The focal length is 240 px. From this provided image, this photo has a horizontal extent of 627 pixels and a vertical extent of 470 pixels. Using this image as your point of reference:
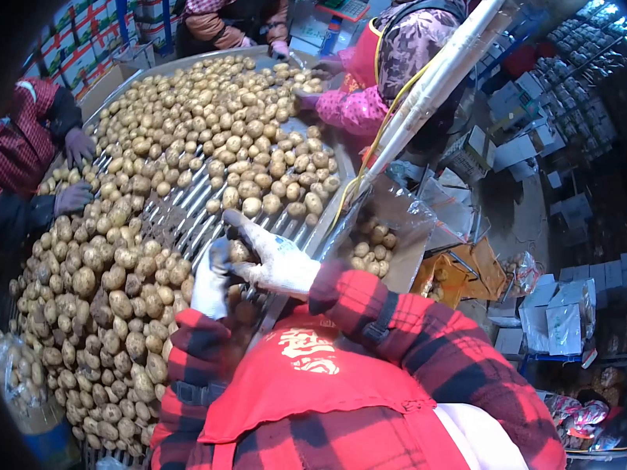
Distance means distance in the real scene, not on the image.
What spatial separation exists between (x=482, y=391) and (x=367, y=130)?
22.02 inches

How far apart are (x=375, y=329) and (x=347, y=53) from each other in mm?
888

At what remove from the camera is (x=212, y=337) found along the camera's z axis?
0.30 meters

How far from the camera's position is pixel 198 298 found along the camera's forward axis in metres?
0.32

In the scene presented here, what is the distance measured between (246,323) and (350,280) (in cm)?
31.6

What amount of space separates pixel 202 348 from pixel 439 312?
336 mm

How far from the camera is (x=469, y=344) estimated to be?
0.20m

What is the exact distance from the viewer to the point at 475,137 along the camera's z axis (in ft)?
5.58

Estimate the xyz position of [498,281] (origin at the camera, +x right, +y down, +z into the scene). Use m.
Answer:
(1.228, 0.300, 1.234)

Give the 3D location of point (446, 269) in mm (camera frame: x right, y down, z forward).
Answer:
(583, 150, 936)

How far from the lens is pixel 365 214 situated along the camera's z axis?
865 mm

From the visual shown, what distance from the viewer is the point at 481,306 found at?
1.73 meters

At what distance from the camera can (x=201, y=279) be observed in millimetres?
331

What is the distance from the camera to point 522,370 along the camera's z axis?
1358mm

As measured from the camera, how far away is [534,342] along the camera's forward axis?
1295 millimetres

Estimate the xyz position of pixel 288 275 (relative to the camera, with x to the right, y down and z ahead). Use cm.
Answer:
(-3.3, 5.3, 31.5)

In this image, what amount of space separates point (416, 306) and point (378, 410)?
18.0cm
